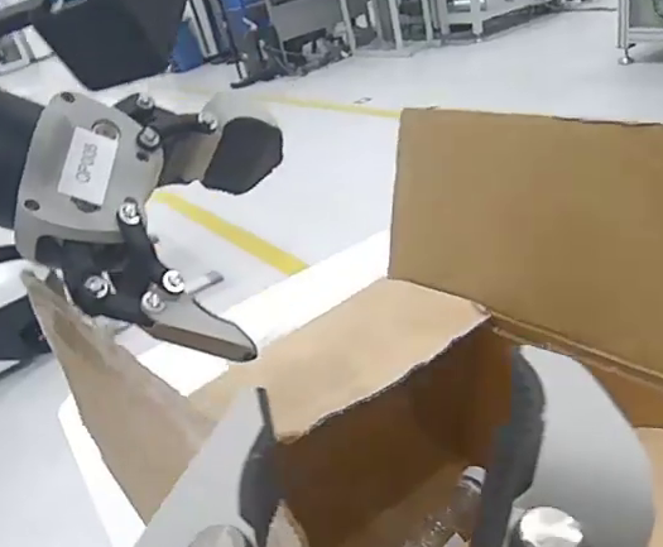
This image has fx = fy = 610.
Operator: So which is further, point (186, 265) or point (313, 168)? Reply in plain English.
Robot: Checking point (186, 265) against point (313, 168), the farther from the camera turns out to be point (313, 168).
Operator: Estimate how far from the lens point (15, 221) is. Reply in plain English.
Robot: Measured from the camera, point (15, 221) is 0.27 m away.
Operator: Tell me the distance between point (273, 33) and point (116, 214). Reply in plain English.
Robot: The straight-line distance between point (273, 33) and point (116, 214) is 5.78 m.
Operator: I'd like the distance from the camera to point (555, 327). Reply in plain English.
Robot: The picture puts point (555, 327) at a depth of 0.35 m.
